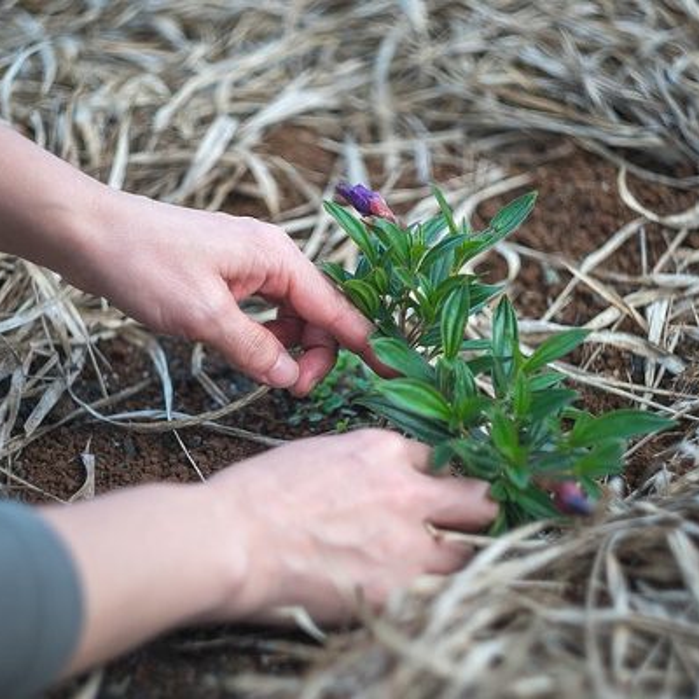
Would you say pixel (635, 362) lies more than 700 mm from where the camera is? Reply YES or NO. YES
From this vantage point, how far off is pixel (62, 249)? 815 mm
Say the depth of the small seedling. 826 mm
Tell me how far into the scene pixel (196, 275) sits, measured from the camera. 808 mm
Depth estimate for pixel (467, 425), please. 794 mm
Find the distance between pixel (62, 249) and the small seedling located at (474, 374). 217 mm
